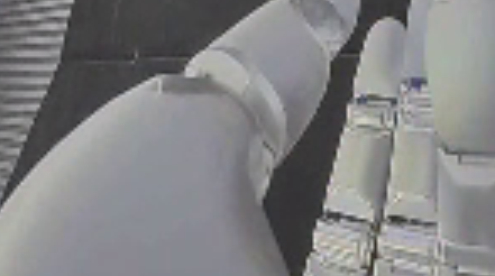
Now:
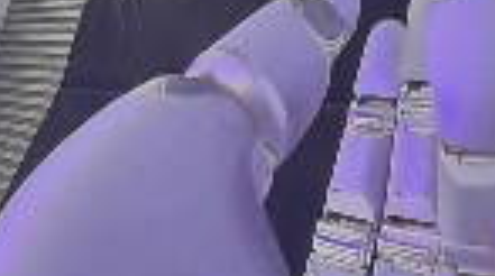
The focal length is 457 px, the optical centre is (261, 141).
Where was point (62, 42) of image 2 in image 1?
[58, 18]
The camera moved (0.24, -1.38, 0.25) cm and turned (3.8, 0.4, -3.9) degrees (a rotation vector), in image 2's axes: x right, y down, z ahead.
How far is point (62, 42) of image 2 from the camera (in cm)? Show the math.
Same point in image 1: (58, 18)
Lens distortion: too large to triangulate
Depth by eye ≈ 128.0 cm
